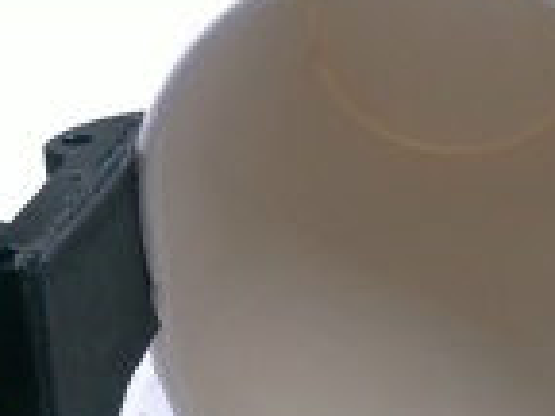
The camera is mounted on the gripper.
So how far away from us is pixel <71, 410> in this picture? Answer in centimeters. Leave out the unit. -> 7.7
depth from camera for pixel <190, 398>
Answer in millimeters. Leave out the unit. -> 98
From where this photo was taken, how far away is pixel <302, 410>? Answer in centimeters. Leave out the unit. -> 10.4
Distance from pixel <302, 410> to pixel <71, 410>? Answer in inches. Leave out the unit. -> 1.4
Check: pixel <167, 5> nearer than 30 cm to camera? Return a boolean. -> False
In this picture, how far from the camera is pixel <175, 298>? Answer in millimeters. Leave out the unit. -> 97
